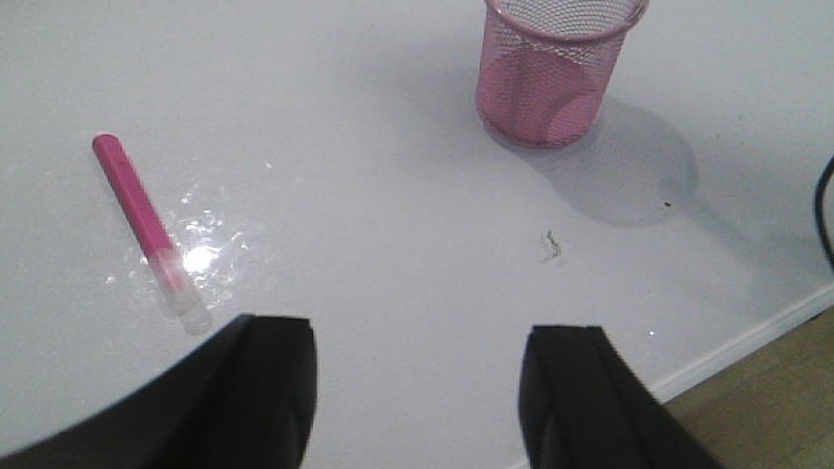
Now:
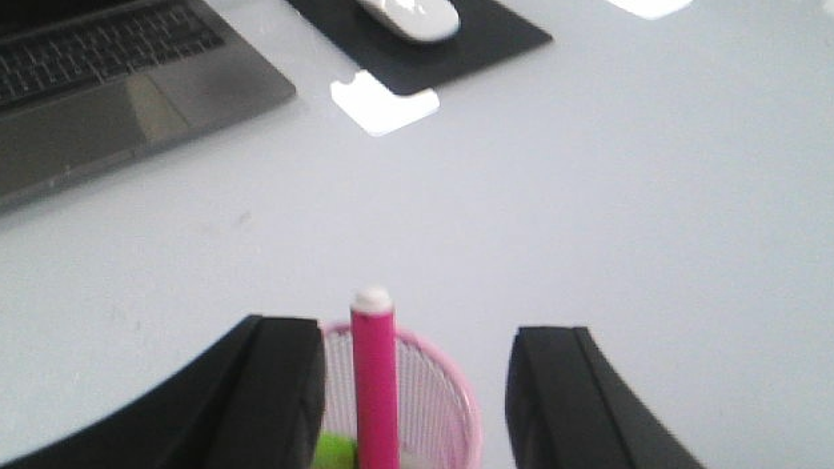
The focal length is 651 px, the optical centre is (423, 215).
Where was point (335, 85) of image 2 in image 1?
out of view
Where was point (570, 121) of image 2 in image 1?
out of view
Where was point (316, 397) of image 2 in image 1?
on the gripper
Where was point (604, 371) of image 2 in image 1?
on the gripper
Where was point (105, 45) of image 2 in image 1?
out of view
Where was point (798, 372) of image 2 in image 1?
out of view
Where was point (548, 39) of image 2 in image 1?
out of view
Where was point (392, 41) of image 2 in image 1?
out of view
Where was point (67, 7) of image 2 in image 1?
out of view
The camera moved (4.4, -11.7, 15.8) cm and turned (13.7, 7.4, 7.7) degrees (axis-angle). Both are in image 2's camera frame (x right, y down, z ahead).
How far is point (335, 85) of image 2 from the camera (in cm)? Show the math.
Same point in image 1: out of view, so can't triangulate
Depth ≈ 50.6 cm
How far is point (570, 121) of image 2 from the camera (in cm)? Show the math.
Same point in image 1: out of view, so can't triangulate
Depth ≈ 48.2 cm
